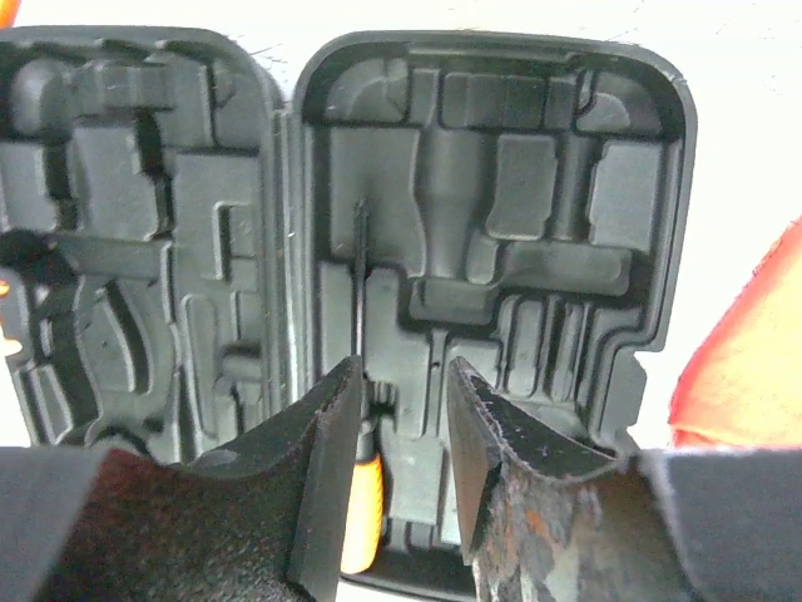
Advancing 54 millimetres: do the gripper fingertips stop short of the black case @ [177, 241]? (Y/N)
Y
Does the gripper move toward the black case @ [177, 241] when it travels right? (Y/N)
N
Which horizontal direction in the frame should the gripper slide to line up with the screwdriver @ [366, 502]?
left
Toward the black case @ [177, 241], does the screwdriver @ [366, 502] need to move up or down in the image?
up
